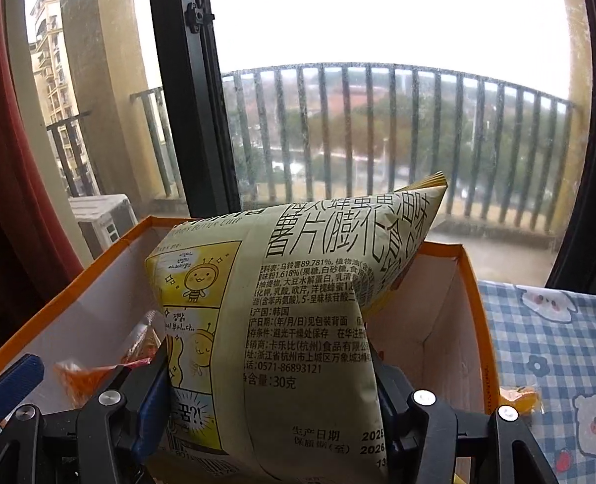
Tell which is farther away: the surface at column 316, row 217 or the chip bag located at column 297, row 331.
the surface at column 316, row 217
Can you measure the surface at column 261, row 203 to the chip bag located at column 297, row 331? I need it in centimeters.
57.7 cm
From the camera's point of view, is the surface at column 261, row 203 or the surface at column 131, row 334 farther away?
the surface at column 261, row 203
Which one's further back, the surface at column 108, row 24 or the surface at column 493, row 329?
the surface at column 108, row 24
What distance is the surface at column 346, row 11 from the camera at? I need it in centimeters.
38.9 cm
